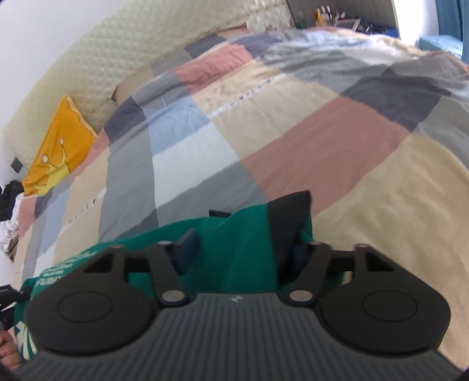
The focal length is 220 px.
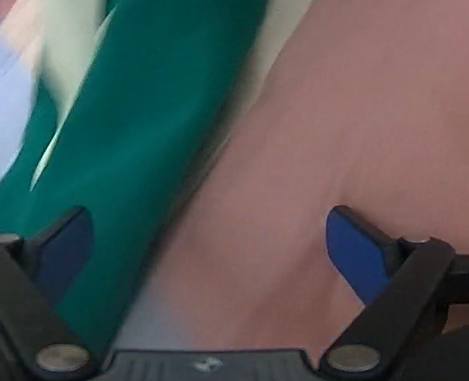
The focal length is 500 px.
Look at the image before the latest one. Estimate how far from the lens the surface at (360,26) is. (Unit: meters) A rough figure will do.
0.78 metres
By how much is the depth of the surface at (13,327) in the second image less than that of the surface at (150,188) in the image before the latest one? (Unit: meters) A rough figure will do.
0.34 metres
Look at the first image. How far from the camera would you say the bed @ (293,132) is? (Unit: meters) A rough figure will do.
0.36 metres
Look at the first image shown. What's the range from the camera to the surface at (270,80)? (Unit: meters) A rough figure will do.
0.53 metres
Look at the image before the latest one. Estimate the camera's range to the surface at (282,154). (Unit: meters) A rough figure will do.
0.33 metres
